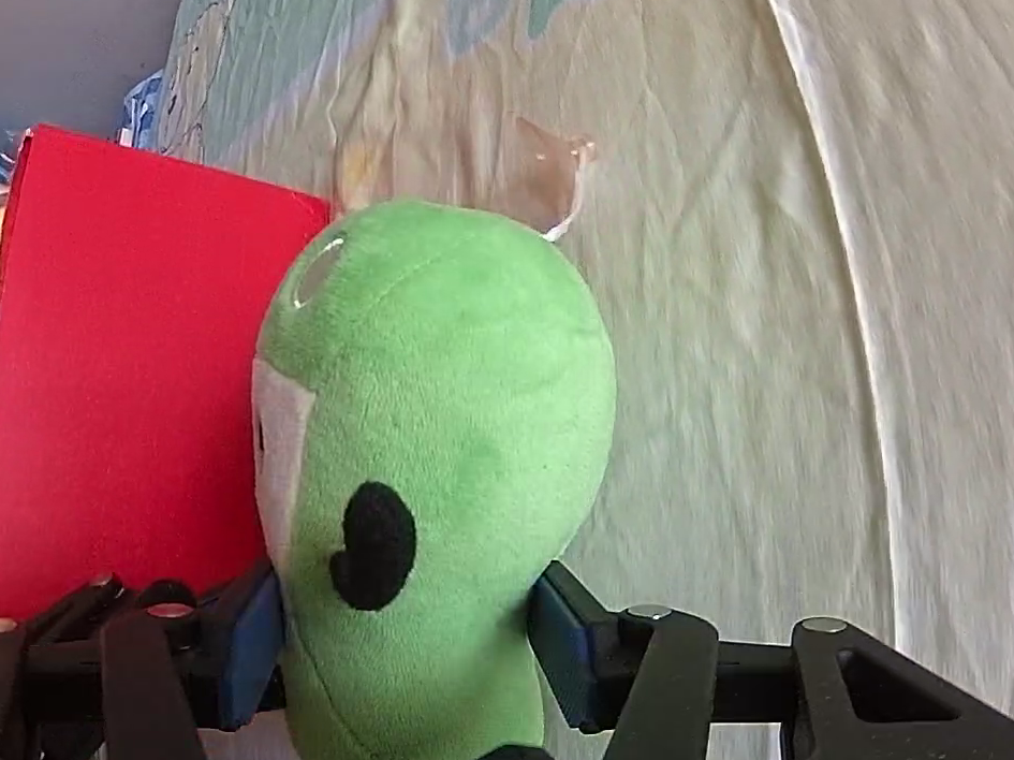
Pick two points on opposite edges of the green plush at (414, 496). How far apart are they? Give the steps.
Real span ≈ 5.6 cm
Edges: (259, 496), (593, 496)
Span in the image = 593 - 259 = 334 px
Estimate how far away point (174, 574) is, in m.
0.262
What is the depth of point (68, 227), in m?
0.263
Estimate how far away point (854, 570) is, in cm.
12.9
